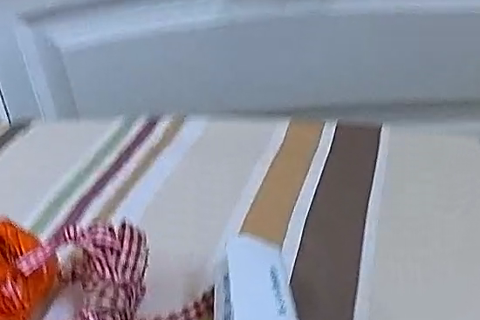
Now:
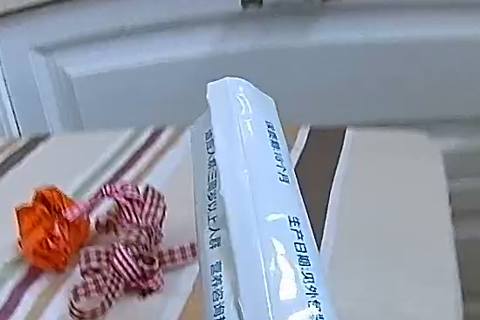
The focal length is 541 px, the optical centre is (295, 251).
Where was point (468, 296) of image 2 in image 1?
out of view
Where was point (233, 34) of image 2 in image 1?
[245, 0]
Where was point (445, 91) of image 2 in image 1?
out of view
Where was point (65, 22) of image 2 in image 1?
out of view
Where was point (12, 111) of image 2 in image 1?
out of view
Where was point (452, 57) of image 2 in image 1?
out of view
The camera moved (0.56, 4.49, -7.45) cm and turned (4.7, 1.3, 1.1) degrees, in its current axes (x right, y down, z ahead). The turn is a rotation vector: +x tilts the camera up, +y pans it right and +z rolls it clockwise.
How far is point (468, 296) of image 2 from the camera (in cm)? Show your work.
Match in image 1: out of view, so can't triangulate
Depth by eye ≈ 89.8 cm
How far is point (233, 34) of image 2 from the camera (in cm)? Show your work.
Match in image 1: (245, 0)
Lens distortion: too large to triangulate
Depth by eye ≈ 61.6 cm
